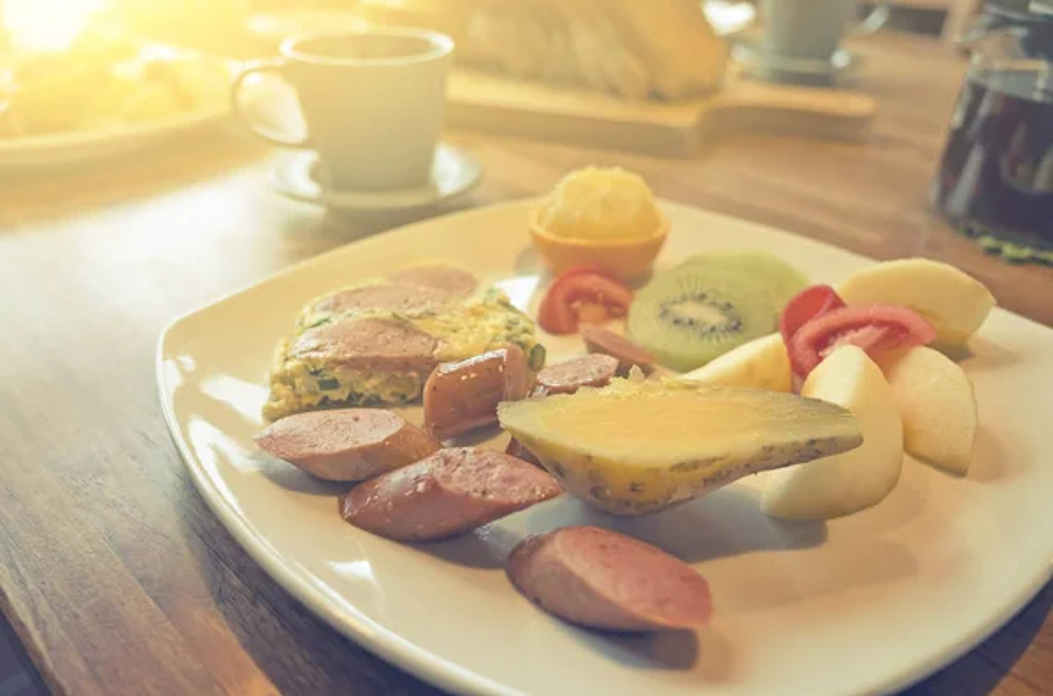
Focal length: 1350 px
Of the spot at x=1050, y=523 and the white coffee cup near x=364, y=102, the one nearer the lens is the spot at x=1050, y=523.
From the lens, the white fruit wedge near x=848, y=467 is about four hundred twenty-five millimetres away.
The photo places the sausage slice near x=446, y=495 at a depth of four hundred millimetres.
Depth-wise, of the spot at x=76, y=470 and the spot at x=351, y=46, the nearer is the spot at x=76, y=470.
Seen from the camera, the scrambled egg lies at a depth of four hundred eighty-three millimetres.
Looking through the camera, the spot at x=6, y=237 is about six hundred forty-eight millimetres away.
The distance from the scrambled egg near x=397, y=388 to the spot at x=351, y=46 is two hundred eighty-one millimetres.
